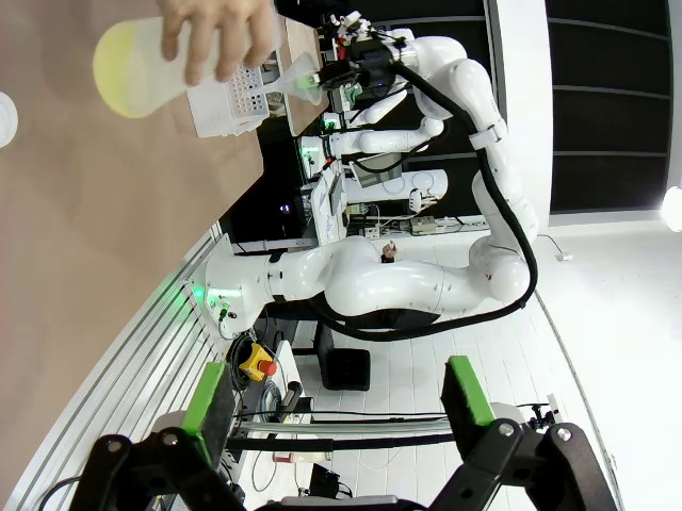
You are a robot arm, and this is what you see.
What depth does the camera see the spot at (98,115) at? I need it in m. 0.366 m
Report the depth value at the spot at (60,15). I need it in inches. 10.8 in
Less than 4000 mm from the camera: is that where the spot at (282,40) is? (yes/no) Yes
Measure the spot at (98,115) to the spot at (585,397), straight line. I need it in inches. 125.2 in
